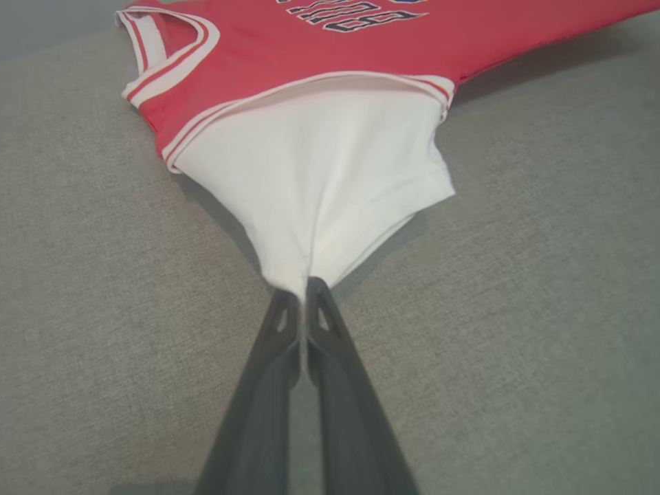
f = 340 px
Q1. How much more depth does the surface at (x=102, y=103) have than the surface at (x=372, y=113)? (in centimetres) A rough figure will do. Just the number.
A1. 6

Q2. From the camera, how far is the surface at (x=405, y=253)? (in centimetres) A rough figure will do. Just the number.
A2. 19

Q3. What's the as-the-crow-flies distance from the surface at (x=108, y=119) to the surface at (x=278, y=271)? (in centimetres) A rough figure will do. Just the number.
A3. 19

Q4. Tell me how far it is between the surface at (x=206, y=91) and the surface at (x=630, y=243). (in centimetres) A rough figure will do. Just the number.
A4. 27

